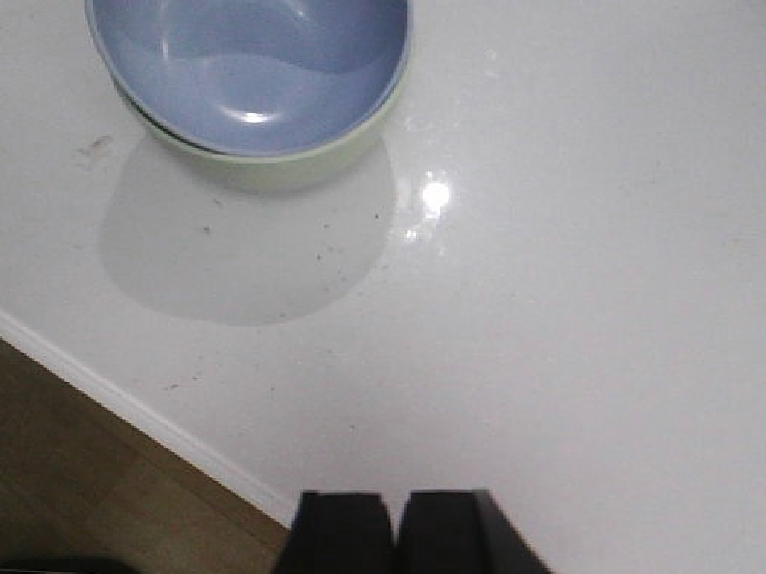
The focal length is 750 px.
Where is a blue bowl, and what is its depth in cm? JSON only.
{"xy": [259, 78], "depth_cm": 37.6}
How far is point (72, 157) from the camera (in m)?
0.372
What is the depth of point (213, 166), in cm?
32.9
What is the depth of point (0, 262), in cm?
35.0
